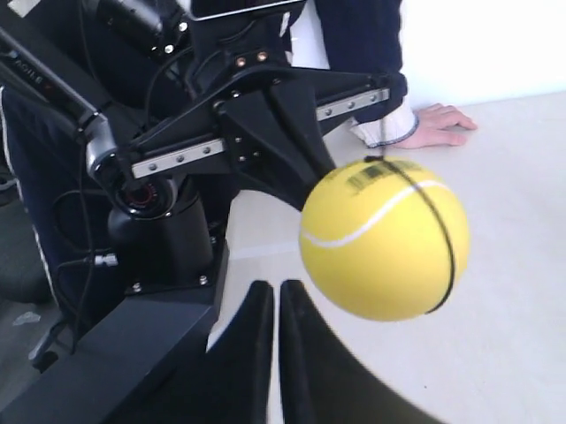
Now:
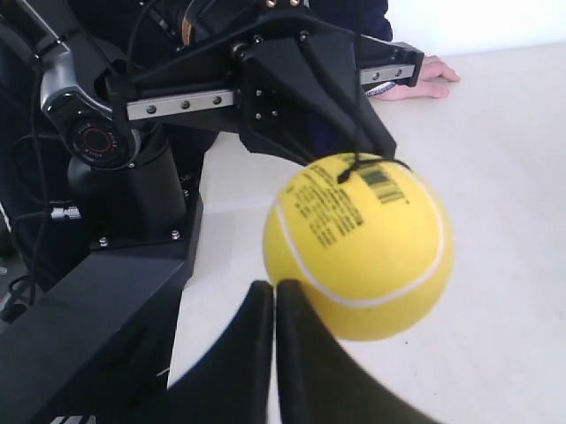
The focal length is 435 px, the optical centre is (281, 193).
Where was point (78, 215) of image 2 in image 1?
[114, 262]
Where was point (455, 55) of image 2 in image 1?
[470, 104]
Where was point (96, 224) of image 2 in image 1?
[131, 271]
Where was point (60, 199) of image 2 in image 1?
[100, 247]
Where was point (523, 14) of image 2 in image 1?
[537, 64]
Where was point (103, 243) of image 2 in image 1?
[136, 288]
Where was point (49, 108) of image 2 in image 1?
[96, 169]
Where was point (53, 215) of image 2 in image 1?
[95, 262]
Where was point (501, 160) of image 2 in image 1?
[520, 205]
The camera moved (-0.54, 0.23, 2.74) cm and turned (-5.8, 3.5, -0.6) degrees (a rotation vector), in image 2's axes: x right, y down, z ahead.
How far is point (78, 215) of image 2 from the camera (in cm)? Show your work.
In image 1: (114, 262)
Lens distortion: small
Corrected for the turn = (114, 262) rotated by (5.8, -3.5, 0.6) degrees = (84, 217)
Shift in x = 84 - 78 = 6 px, too small to triangulate
Depth by eye: about 44.4 cm
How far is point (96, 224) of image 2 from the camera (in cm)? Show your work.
In image 1: (131, 271)
Lens distortion: small
Corrected for the turn = (131, 271) rotated by (5.8, -3.5, 0.6) degrees = (102, 226)
Shift in x = 102 - 96 = 6 px, too small to triangulate
Depth by eye: about 43.4 cm
